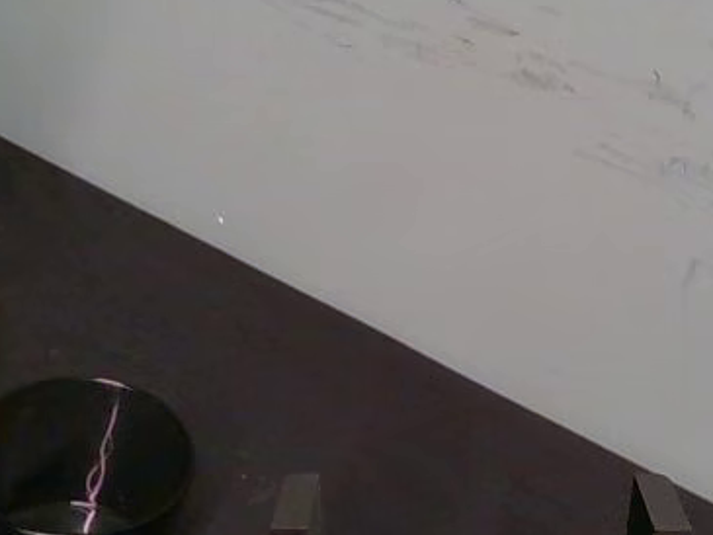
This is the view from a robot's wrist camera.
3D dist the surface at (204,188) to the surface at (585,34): 24.0 cm
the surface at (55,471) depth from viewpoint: 28.1 cm
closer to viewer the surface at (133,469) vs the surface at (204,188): the surface at (133,469)
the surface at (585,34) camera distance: 35.2 cm
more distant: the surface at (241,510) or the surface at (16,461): the surface at (241,510)
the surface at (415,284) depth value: 43.7 cm
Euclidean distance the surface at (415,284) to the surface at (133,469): 20.3 cm
